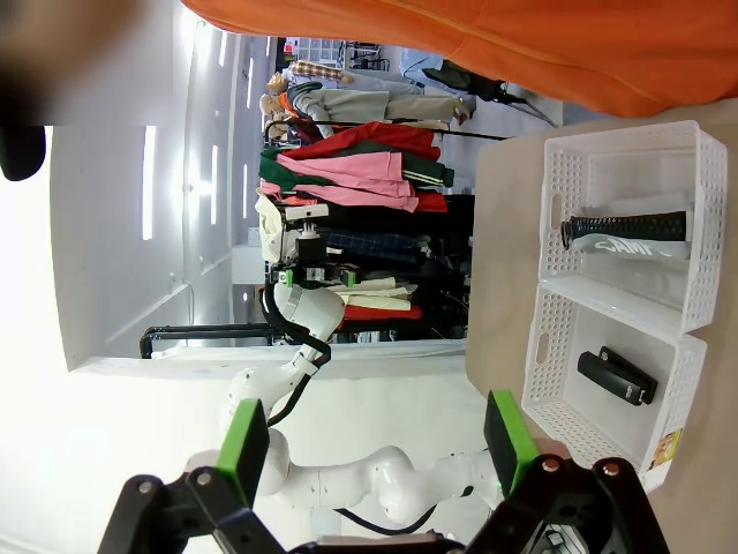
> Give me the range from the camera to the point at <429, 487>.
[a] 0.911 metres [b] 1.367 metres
a
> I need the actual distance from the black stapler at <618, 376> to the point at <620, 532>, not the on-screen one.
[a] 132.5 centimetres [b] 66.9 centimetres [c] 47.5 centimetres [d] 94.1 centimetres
c
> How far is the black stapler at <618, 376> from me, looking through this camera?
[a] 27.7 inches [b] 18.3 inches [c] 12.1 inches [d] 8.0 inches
b
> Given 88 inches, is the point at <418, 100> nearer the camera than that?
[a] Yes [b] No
b
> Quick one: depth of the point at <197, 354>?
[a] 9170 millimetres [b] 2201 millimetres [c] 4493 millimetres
b
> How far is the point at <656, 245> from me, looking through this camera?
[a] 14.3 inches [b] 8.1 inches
a
